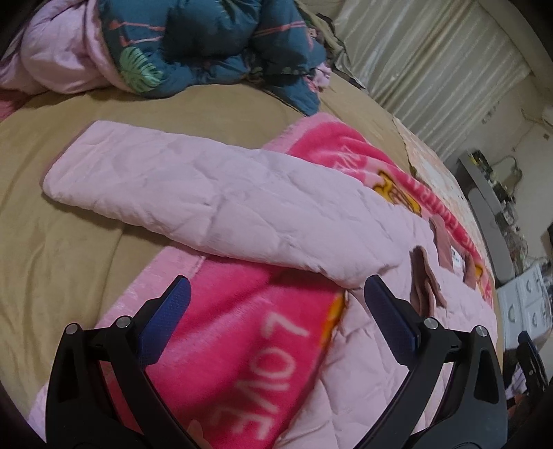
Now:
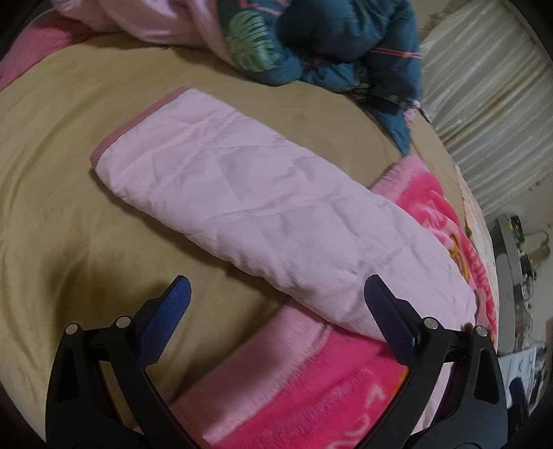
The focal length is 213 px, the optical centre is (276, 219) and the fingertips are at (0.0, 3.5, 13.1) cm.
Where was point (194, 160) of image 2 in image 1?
[97, 164]
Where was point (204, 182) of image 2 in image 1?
[100, 175]
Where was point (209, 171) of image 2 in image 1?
[103, 167]
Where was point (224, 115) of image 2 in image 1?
[119, 131]
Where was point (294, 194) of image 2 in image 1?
[158, 165]
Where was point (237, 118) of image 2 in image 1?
[128, 130]
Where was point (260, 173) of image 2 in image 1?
[135, 159]
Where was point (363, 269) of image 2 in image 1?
[216, 200]
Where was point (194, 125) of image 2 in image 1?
[99, 144]
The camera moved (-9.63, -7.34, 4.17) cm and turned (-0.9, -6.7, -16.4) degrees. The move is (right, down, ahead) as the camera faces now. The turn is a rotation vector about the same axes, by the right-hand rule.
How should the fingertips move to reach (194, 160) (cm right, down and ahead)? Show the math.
In image 1: (97, 164)
Lens distortion: too large to triangulate
Estimated depth ≈ 15.9 cm
Right of the camera ≈ -6.6 cm
Down from the camera ≈ -4.8 cm
Offset = (right, down, depth) - fingertips = (-6.6, -4.8, 15.9) - (0.0, 3.5, 13.1) = (-6.6, -8.3, 2.8) cm
Would closing now pinch that exact spot? no
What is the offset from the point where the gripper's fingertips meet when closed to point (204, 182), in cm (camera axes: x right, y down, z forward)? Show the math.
In image 1: (100, 175)
Lens distortion: too large to triangulate
Estimated depth ≈ 15.1 cm
Right of the camera ≈ -5.4 cm
Down from the camera ≈ -2.7 cm
Offset = (right, down, depth) - fingertips = (-5.4, -2.7, 15.1) - (0.0, 3.5, 13.1) = (-5.4, -6.2, 2.0) cm
Would closing now pinch that exact spot? no
